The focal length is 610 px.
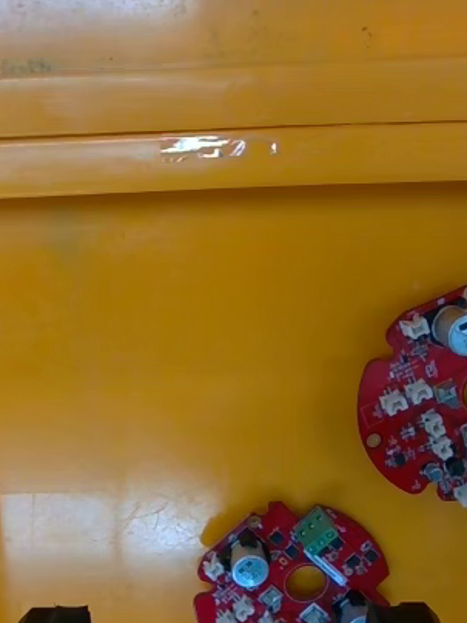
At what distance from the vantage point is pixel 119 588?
28.8 cm

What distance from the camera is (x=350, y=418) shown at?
0.846 ft

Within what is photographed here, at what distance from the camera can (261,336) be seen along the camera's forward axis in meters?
0.247

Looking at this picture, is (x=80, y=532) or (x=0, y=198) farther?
(x=80, y=532)

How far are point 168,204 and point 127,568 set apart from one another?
17.4cm

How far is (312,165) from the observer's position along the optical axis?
0.164 meters

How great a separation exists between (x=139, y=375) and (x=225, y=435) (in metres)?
0.046

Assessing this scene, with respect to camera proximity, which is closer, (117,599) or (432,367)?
(432,367)

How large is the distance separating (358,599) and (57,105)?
0.812 feet

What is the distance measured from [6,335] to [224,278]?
0.093m

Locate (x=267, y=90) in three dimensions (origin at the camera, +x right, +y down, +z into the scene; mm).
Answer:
(9, -57, 158)

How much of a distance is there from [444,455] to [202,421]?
0.333 ft

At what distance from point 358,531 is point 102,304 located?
15.4cm

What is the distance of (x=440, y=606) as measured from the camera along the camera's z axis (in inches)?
11.47

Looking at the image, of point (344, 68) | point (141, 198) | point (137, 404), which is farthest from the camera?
point (137, 404)

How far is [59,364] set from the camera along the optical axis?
25.2 cm

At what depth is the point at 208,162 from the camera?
164mm

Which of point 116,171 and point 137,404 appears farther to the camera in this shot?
point 137,404

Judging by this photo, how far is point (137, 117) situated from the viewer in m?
0.161

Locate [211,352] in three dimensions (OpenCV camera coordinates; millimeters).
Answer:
(-9, 17, 249)

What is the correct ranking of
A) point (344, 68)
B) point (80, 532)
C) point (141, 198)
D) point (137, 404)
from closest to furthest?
point (344, 68), point (141, 198), point (137, 404), point (80, 532)

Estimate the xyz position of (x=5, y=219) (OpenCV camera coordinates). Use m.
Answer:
(-0.088, -0.035, 0.234)

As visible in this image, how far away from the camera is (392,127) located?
161 millimetres
